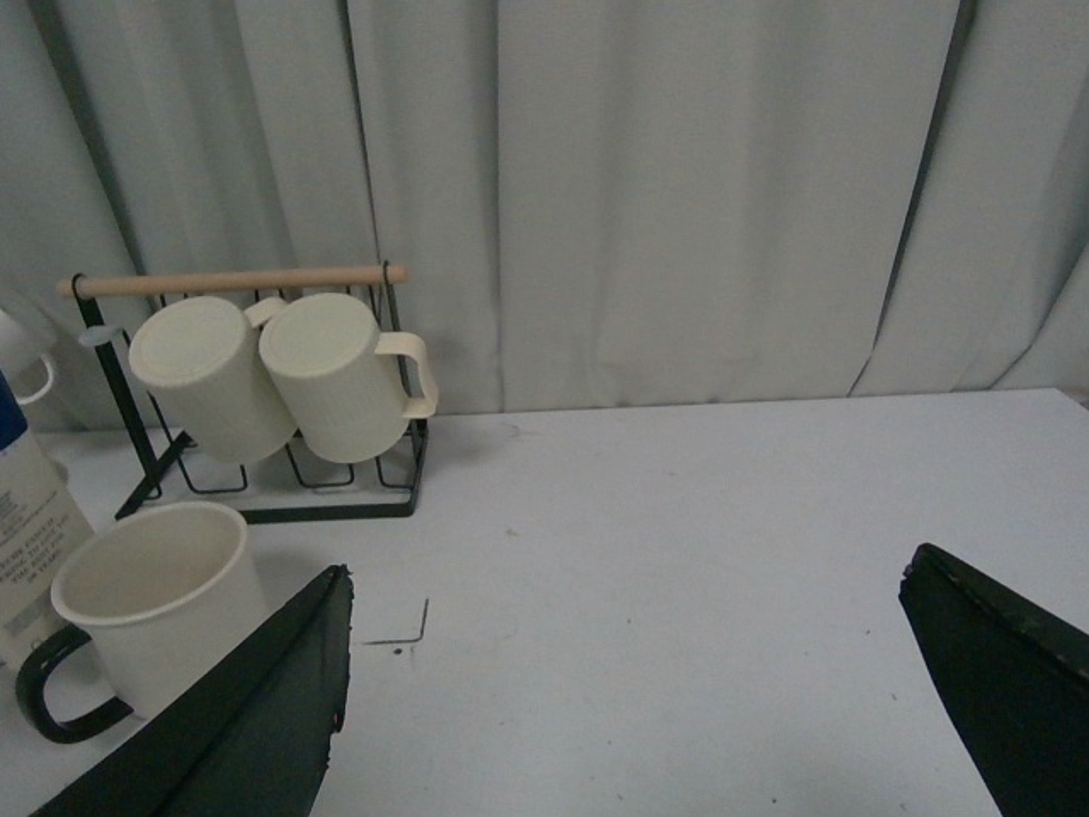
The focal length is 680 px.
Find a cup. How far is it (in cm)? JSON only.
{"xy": [194, 358], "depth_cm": 42.0}
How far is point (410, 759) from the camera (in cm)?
35.2
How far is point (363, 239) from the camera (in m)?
0.527
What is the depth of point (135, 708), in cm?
35.9
